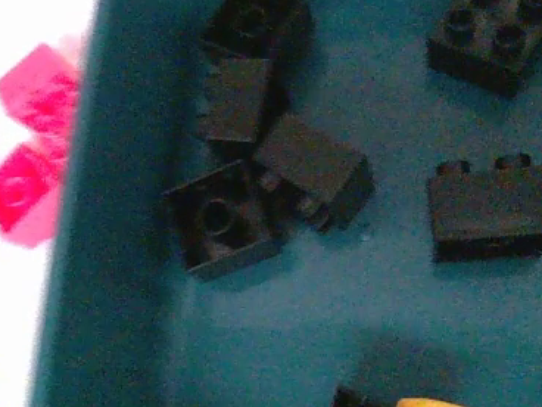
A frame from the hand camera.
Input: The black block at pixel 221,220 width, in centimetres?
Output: about 3.1 cm
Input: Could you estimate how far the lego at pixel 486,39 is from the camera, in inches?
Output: about 7.3 in
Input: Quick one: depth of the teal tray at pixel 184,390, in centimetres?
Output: about 20.6 cm
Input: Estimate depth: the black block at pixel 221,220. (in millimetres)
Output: about 198 mm
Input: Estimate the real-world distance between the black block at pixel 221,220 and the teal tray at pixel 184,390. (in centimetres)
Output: about 6.3 cm
